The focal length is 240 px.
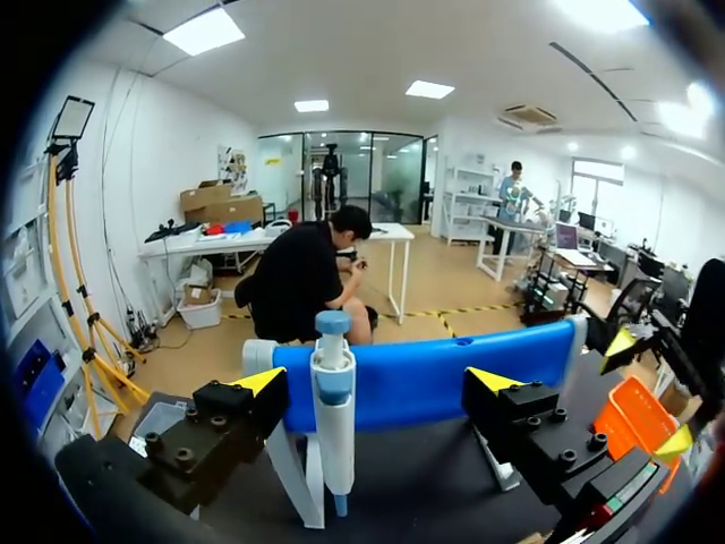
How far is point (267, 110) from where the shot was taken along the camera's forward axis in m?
3.36

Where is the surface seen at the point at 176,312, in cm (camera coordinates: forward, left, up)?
(184.8, 204.1, -29.9)

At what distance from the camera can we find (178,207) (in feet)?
6.99

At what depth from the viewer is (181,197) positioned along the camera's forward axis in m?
2.05

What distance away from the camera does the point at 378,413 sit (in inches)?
6.16

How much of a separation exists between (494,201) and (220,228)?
178.40 inches

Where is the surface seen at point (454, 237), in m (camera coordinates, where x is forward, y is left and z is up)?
(4.280, -1.512, 0.858)

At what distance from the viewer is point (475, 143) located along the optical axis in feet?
12.49

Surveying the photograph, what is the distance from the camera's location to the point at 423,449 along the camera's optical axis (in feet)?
1.03

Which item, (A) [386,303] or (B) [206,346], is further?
(A) [386,303]

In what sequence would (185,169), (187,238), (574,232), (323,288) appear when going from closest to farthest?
(323,288)
(187,238)
(574,232)
(185,169)

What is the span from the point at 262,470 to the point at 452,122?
5027mm

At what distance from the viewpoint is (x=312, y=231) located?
3.656 feet

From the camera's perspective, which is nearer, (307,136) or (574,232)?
(574,232)

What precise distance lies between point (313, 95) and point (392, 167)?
2713 mm

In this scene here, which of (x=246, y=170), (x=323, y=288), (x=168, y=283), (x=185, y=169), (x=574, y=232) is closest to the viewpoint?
(x=323, y=288)

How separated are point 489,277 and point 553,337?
310.0 cm

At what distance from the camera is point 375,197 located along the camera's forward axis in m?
5.52

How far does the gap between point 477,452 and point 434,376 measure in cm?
28.3

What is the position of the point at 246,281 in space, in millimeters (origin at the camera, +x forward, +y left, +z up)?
(1159, 682, 9)

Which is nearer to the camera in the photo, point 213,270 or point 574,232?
point 574,232

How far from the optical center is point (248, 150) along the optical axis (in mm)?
4029

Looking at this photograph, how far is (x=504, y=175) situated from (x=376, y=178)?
115.06 inches
